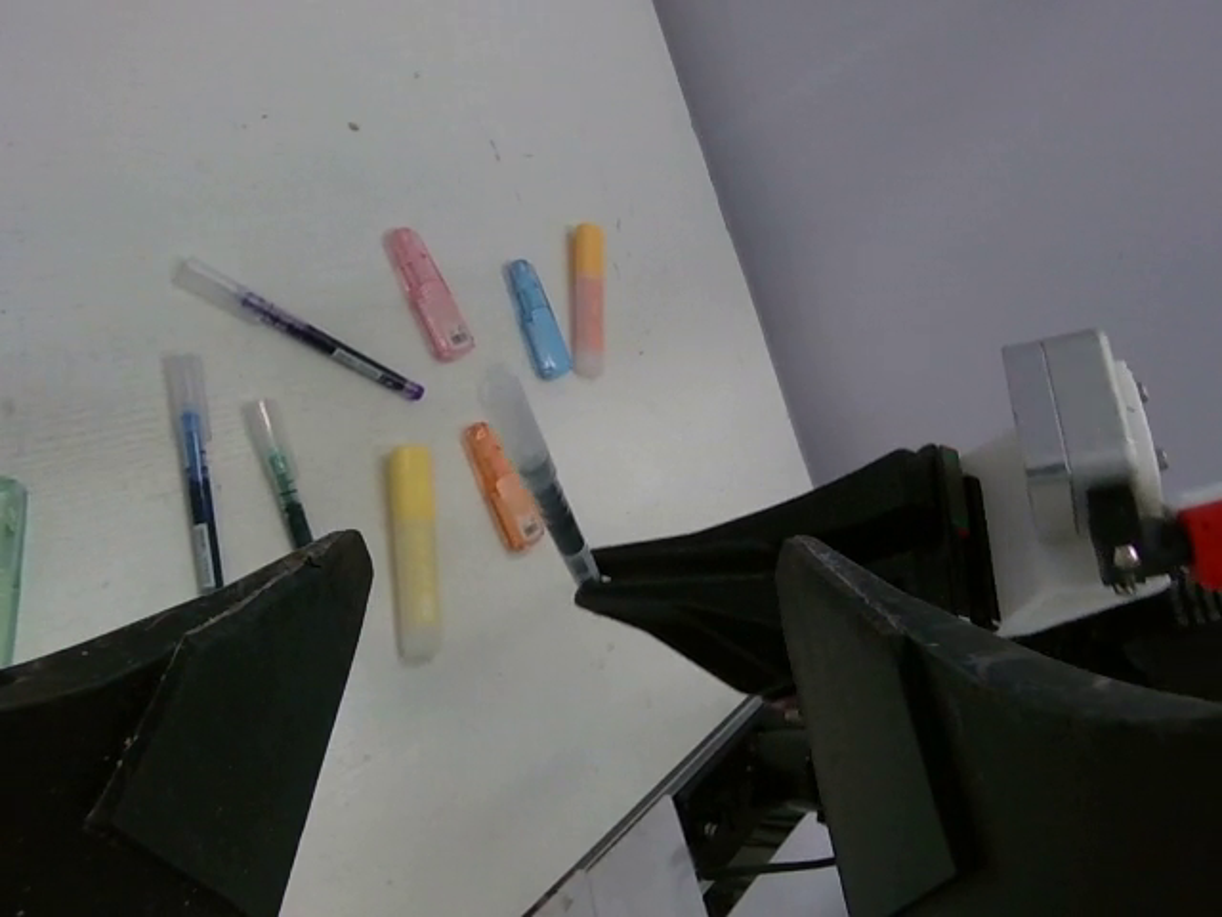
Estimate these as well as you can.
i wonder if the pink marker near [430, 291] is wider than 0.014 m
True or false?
true
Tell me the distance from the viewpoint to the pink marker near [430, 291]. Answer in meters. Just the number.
0.461
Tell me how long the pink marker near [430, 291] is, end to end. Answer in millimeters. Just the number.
86
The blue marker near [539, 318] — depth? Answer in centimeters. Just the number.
52.1
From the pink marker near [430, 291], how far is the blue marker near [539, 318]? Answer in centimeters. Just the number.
8.7
